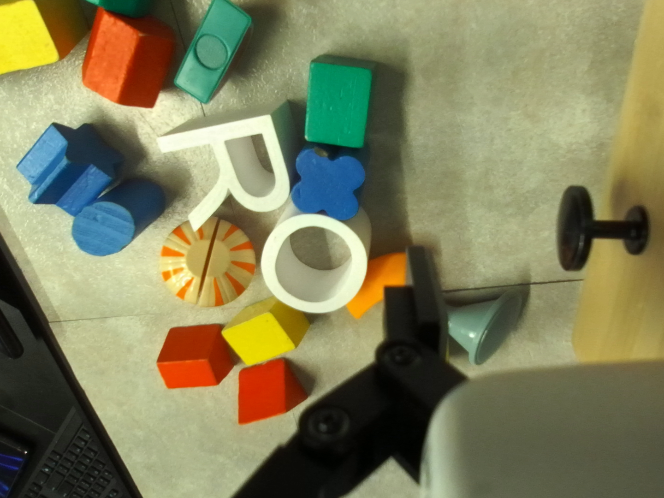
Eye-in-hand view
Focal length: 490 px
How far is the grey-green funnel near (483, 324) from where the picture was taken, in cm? about 29.0 cm
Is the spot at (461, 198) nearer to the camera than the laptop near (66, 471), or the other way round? the spot at (461, 198)
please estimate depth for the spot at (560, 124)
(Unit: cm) about 26.9 cm
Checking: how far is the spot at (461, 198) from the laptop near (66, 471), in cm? about 75.1 cm
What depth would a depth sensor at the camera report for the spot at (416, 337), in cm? about 11.2 cm
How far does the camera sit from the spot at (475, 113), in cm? about 27.4 cm
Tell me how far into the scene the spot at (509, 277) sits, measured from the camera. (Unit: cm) about 31.8 cm
